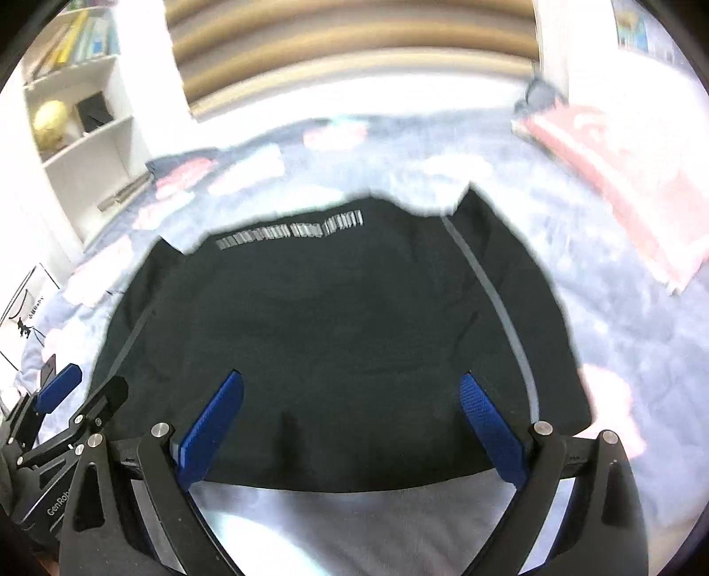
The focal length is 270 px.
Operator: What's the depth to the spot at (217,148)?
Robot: 0.837 meters.
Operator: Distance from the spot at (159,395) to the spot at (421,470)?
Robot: 0.235 meters.
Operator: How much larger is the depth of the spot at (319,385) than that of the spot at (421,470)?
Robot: 0.052 meters.
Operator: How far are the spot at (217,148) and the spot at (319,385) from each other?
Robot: 1.020 meters.
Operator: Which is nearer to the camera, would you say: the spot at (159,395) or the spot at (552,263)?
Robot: The spot at (159,395).
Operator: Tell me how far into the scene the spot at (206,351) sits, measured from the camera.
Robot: 0.224 meters.
